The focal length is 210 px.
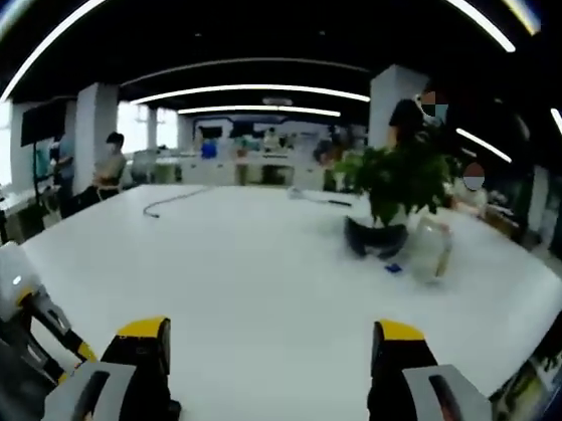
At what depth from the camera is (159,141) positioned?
16.363 feet

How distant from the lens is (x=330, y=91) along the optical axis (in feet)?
13.50

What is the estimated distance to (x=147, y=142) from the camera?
4781mm

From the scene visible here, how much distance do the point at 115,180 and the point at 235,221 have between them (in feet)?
6.57

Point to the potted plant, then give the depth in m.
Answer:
(388,187), 0.484 m

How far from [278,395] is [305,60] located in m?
3.99

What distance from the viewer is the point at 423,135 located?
0.46 m

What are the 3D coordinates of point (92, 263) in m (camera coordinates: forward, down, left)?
(0.339, 0.119, 0.435)

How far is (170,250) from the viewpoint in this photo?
1.488 ft

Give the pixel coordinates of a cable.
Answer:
(169,200)

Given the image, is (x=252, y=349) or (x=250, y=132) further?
(x=250, y=132)

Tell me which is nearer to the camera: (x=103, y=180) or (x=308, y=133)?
(x=103, y=180)

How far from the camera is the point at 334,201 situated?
3.132 feet

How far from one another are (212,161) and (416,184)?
285.3 centimetres

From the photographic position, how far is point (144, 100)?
4133 mm

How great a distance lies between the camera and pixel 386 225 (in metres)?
0.51

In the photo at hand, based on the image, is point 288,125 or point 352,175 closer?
point 352,175

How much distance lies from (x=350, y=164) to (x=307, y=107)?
5.15 meters

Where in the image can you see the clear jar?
(431, 252)

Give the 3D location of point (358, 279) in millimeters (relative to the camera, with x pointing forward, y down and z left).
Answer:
(402, 141, -160)
